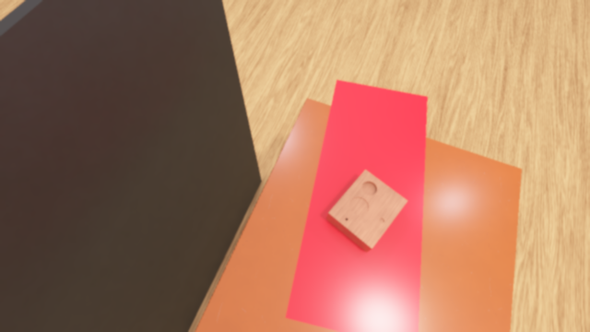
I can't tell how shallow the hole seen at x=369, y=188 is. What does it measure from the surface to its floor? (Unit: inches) 0.4 inches
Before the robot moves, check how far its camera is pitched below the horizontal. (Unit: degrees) 64°
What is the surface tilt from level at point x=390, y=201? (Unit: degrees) 0°
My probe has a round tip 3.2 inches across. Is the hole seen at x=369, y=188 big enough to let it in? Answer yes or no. no
